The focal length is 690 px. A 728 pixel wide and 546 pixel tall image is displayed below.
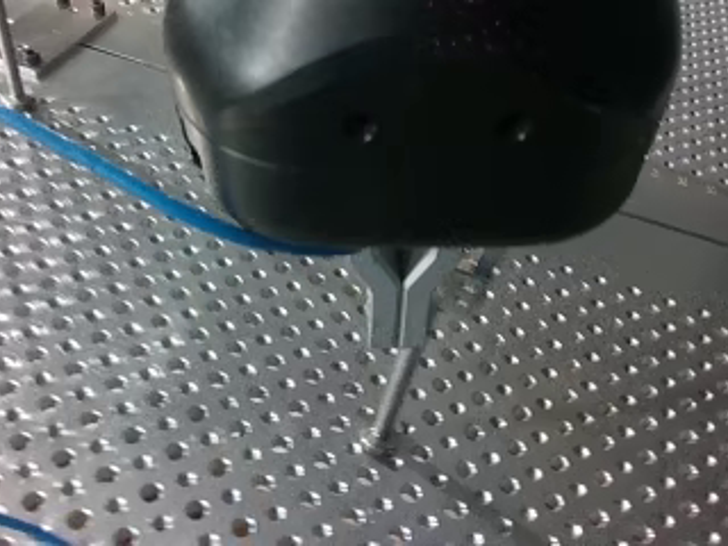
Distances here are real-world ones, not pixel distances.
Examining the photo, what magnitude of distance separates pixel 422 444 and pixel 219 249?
0.15 m

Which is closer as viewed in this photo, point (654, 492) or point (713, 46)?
point (654, 492)

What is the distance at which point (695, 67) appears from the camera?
60.5 centimetres

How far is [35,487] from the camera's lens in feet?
0.89

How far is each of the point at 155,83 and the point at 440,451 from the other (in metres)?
0.32

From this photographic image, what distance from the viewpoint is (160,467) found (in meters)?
0.29

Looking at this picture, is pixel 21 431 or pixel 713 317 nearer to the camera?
pixel 21 431

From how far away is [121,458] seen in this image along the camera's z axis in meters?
0.29

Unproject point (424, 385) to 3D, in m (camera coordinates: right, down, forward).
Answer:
(0.029, 0.055, 0.338)

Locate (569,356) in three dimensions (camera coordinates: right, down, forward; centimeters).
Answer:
(10.8, 4.4, 36.6)

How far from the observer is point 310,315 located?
0.35m

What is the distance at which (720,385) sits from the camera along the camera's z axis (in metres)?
0.37

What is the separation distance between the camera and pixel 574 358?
366mm

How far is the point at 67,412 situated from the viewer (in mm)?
296

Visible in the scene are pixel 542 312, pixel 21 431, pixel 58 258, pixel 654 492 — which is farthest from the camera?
pixel 542 312

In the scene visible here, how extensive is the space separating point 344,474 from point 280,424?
0.04m

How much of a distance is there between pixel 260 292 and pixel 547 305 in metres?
0.16

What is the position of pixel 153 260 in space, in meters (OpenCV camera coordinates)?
(-0.111, -0.007, 0.363)

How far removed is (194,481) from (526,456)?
0.15 metres

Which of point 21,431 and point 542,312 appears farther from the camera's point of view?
point 542,312

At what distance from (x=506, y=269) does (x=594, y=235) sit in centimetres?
7.4

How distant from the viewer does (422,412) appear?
1.071ft

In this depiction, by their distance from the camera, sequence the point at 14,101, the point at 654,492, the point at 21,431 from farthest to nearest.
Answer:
the point at 14,101 → the point at 654,492 → the point at 21,431
